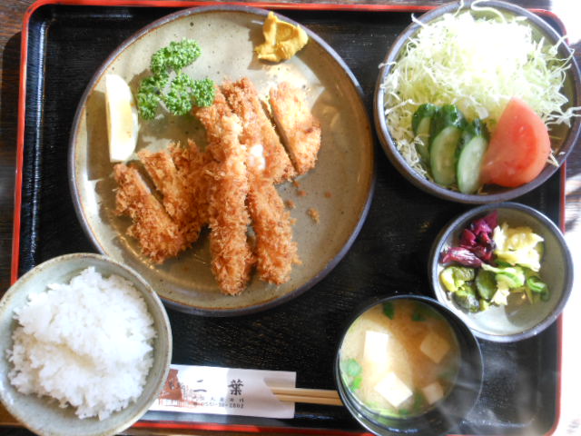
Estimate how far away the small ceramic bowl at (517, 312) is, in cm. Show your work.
Edge pixels: (428, 271), (573, 271)
Real size: about 12.3 cm
Size in pixels = 573 - 428 = 145 px
Focal length: about 470 px
Distance from the camera = focal length * real size / size in pixels = 470 * 12.3 / 145 = 39.9 cm
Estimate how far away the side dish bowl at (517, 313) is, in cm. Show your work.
Edge pixels: (429, 272), (573, 272)
Real size: about 12.2 cm
Size in pixels = 573 - 429 = 144 px
Distance from the camera = focal length * real size / size in pixels = 470 * 12.2 / 144 = 39.8 cm
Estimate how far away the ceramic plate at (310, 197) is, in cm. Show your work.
Edge pixels: (217, 5), (217, 315)
Real size: about 26.8 cm
Size in pixels = 315 - 5 = 310 px
Distance from the camera = focal length * real size / size in pixels = 470 * 26.8 / 310 = 40.6 cm
